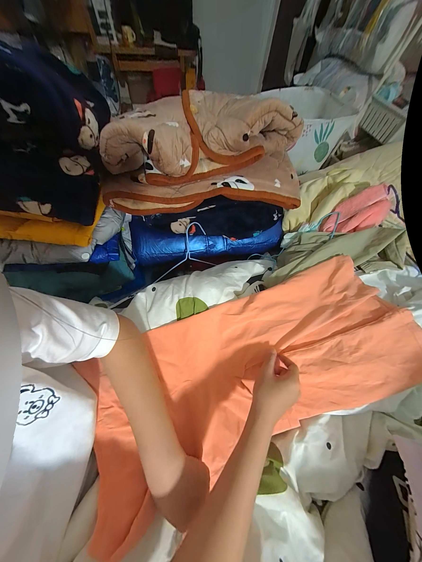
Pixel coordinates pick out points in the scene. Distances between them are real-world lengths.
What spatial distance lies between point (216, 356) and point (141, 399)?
155mm

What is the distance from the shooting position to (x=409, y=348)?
13.83 inches

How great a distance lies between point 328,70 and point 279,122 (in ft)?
4.833

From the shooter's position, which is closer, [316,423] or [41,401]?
[41,401]

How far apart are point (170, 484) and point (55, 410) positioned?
0.171m

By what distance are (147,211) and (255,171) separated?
0.851ft

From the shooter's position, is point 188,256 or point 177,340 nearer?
point 177,340

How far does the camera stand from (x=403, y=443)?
29.1cm

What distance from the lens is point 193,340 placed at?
369 millimetres

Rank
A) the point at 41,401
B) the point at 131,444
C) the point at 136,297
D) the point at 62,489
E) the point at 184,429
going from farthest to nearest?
the point at 136,297
the point at 184,429
the point at 131,444
the point at 62,489
the point at 41,401

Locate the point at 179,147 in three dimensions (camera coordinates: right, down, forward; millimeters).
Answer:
(-61, -259, 352)

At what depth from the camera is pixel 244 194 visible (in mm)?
417

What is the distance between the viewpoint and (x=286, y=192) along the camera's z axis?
0.450 meters

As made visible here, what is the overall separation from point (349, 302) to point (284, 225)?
0.980 feet

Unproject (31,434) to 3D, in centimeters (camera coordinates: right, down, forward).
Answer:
(-20.4, 17.5, 20.7)

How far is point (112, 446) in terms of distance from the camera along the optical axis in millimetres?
275

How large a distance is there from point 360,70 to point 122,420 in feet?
6.101

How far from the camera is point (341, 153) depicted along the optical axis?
1127 millimetres

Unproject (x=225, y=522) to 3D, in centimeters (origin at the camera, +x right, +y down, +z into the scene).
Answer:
(1.5, 25.5, 19.1)

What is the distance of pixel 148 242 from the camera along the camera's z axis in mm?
530

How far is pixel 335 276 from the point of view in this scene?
44.7 cm

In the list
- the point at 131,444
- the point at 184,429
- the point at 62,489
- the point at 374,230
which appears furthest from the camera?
the point at 374,230

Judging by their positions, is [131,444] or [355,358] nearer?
[131,444]
